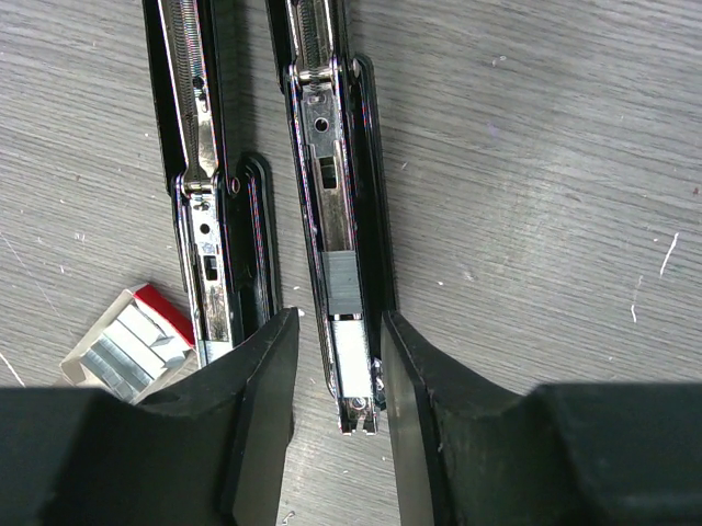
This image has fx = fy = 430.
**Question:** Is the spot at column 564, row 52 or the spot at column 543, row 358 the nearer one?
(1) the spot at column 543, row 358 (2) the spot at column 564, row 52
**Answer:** 2

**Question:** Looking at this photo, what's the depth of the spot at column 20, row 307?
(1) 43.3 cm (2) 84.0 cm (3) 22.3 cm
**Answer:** 3

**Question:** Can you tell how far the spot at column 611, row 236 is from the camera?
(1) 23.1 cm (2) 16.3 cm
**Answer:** 2

